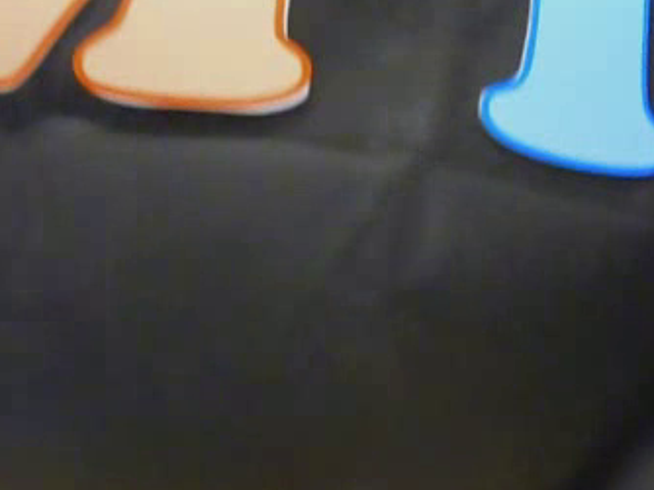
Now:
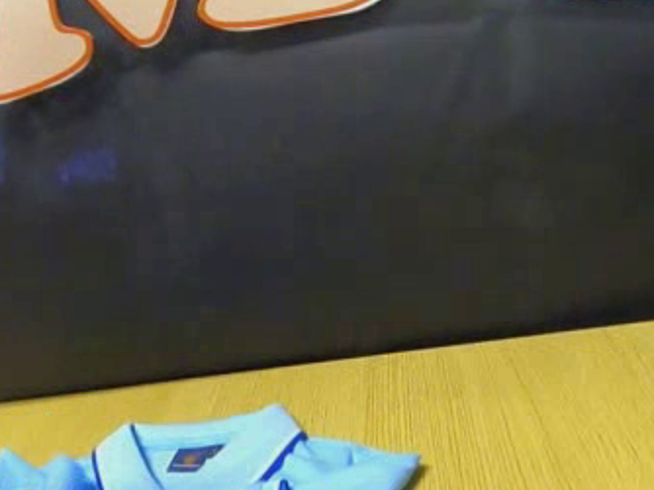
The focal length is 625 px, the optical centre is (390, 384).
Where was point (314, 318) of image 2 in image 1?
[100, 477]
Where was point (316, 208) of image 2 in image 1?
[131, 350]
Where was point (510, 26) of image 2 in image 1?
[432, 175]
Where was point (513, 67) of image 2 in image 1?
[421, 226]
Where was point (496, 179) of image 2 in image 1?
[357, 357]
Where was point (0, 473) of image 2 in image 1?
out of view
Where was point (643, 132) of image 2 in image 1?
[543, 328]
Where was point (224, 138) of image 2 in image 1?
[47, 235]
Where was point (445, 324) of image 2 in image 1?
out of view
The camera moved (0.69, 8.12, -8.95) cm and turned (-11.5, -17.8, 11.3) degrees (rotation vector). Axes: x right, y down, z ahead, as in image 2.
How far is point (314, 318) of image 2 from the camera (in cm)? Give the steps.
In image 1: (100, 477)
Lens distortion: too large to triangulate
Depth ≈ 55.6 cm
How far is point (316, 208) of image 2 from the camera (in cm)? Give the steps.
In image 1: (131, 350)
Lens distortion: too large to triangulate
Depth ≈ 49.5 cm
